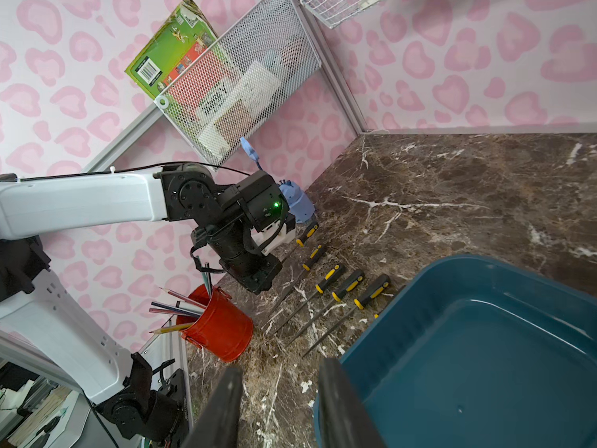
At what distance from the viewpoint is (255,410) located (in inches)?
15.66

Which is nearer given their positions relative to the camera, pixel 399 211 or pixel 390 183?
pixel 399 211

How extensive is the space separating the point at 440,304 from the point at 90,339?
47.3cm

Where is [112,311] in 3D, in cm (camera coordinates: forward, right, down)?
(66.4, -50.1, 22.0)

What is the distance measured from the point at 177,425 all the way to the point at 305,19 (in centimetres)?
80.9

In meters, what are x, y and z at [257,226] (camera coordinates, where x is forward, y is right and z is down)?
(0.370, -0.059, 0.004)

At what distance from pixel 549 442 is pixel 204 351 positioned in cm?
52.9

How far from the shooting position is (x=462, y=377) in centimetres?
29.0

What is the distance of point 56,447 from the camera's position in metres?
0.57

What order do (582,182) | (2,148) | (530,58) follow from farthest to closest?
(2,148) → (530,58) → (582,182)

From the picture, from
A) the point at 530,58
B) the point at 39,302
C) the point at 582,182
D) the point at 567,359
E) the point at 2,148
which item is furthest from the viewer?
the point at 2,148

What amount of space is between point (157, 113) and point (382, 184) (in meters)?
0.51

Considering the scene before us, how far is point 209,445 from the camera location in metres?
0.06

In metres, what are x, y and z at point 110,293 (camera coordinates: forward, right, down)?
(0.651, -0.495, 0.171)

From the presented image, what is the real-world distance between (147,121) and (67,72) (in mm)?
174

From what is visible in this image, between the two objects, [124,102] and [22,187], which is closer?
[22,187]

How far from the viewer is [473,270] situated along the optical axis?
1.009ft

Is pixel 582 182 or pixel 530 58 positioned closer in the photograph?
pixel 582 182

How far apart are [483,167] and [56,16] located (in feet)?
2.71

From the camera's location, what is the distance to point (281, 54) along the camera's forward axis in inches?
23.59

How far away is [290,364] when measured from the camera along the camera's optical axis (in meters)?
0.42

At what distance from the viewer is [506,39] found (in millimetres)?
436

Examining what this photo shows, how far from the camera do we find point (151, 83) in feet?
1.73
